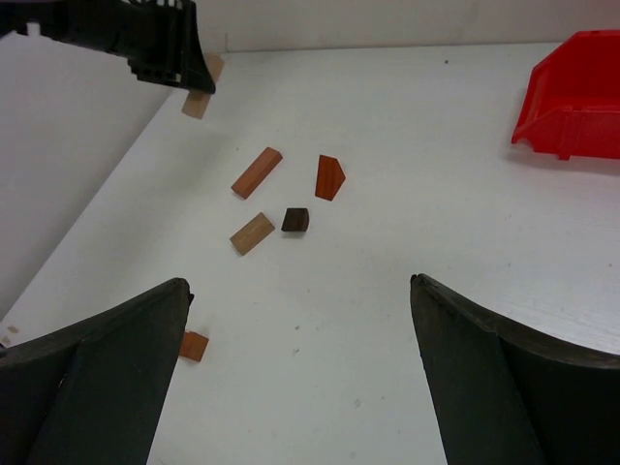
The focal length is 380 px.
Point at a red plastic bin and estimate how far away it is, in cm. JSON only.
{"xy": [569, 116], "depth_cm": 37.7}
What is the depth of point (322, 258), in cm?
48.4
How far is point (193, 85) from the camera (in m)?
0.48
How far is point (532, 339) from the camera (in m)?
0.08
